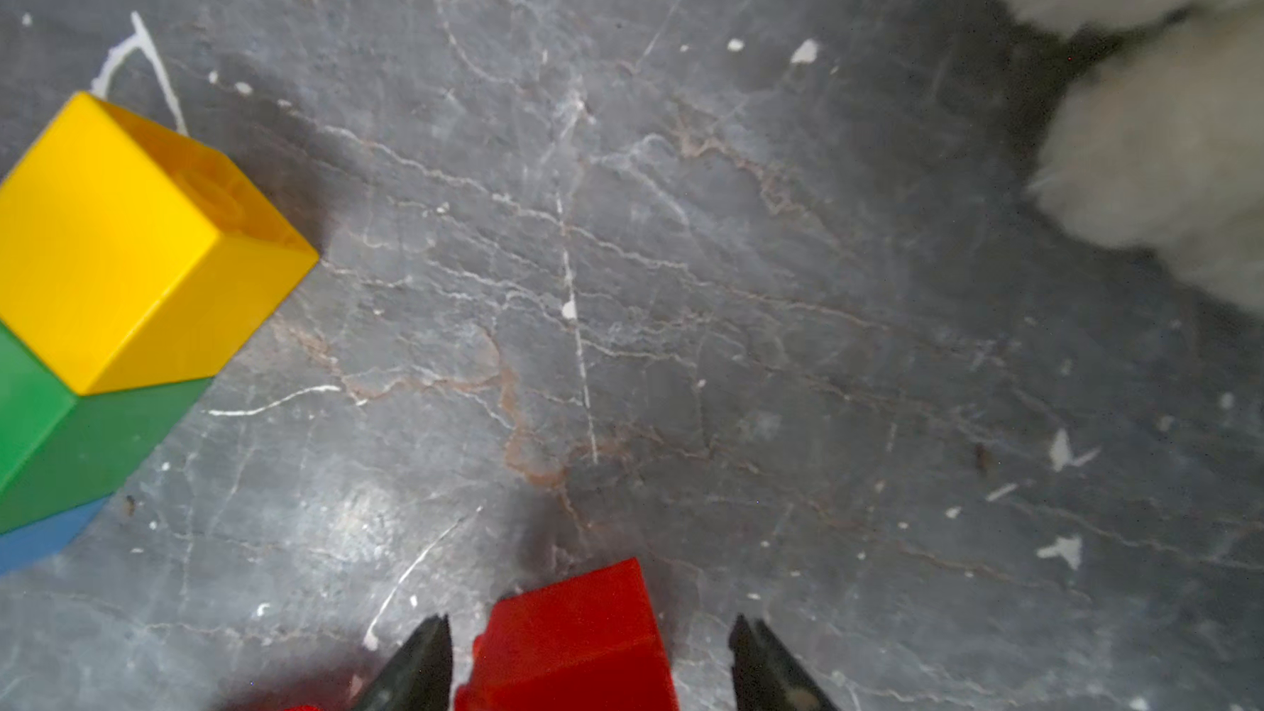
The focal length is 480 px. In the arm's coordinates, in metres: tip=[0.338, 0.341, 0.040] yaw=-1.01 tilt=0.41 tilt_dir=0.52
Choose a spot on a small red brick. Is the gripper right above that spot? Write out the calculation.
Small red brick: at (568, 670)
Spot straight below the gripper: (602, 640)
Offset right in the picture ~ -0.007 m
Offset up in the picture ~ -0.004 m
Picture right, in the arm's axes = (cos(yaw), sin(yaw)) = (cos(-1.01), sin(-1.01)) = (0.532, -0.847)
Picture up, in the arm's axes = (-sin(yaw), cos(yaw)) = (0.847, 0.532)
Move = offset right * picture right + offset up * picture up = -0.007 * (0.532, -0.847) + (-0.004) * (0.847, 0.532) = (-0.007, 0.004) m
Goal = tip + move = (0.338, 0.341) + (-0.007, 0.004) = (0.331, 0.345) m
Length of the move = sqrt((-0.007)**2 + 0.004**2) = 0.008 m
Lined up (within 0.02 m)? 0.008 < 0.02, so yes
